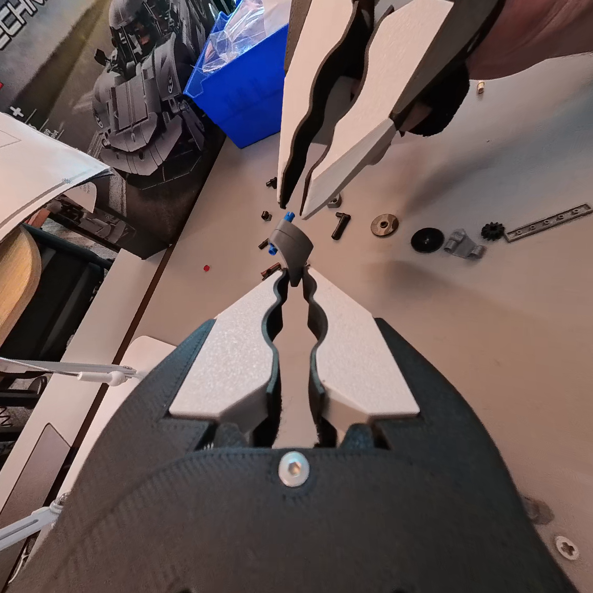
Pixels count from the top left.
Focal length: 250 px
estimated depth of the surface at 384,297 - 21 centimeters
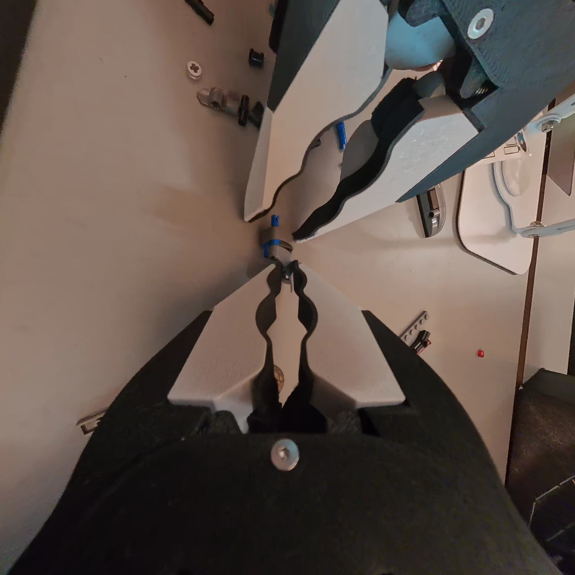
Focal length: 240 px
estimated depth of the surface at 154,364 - 7 centimeters
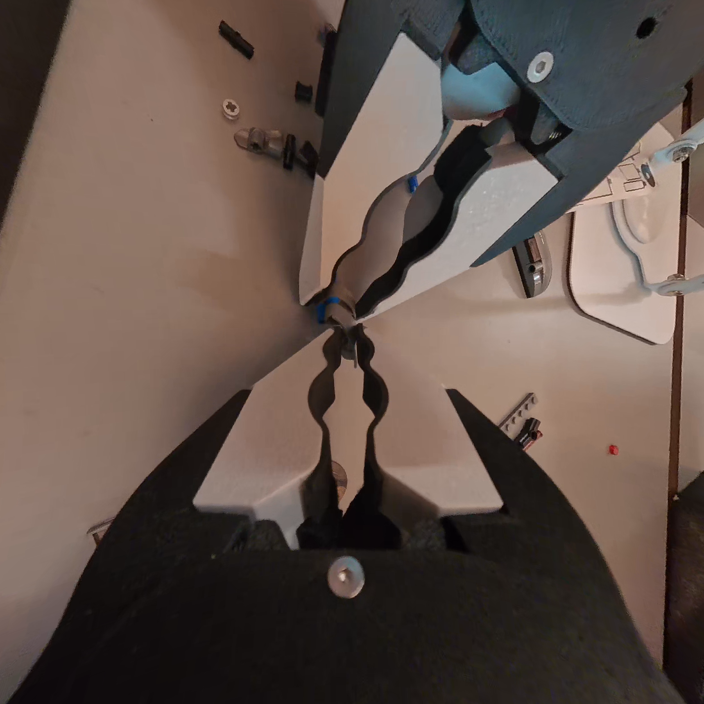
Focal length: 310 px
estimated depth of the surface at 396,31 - 8 centimeters
